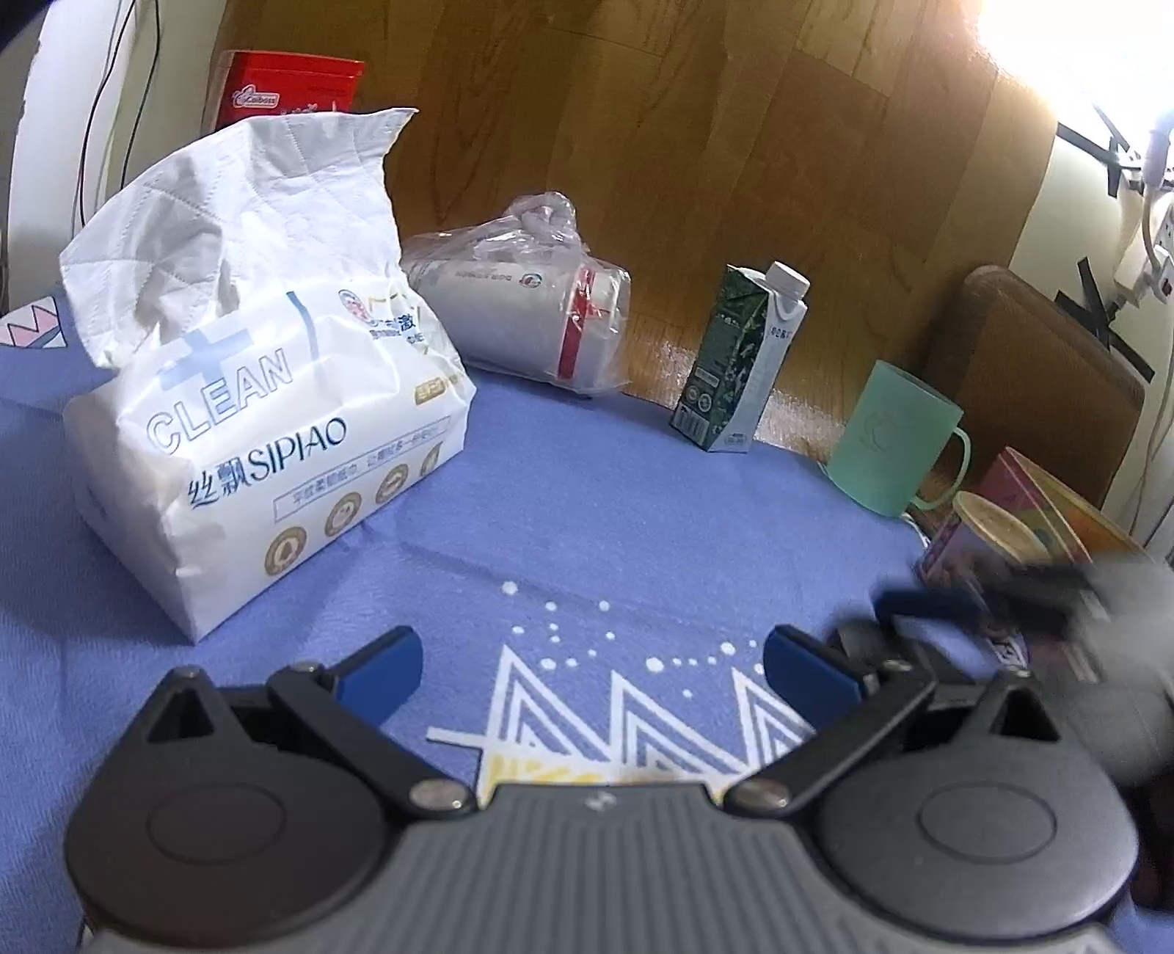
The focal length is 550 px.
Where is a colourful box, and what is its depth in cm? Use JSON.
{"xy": [1027, 514], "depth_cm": 31.4}
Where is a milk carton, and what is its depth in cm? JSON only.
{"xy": [741, 359], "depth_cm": 32.7}
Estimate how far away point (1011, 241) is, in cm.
34.9
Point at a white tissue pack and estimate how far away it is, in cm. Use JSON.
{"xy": [279, 425], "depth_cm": 13.0}
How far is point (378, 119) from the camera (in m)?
0.147
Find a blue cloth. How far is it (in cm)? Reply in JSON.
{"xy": [624, 514], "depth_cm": 25.0}
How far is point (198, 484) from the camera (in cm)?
10.7
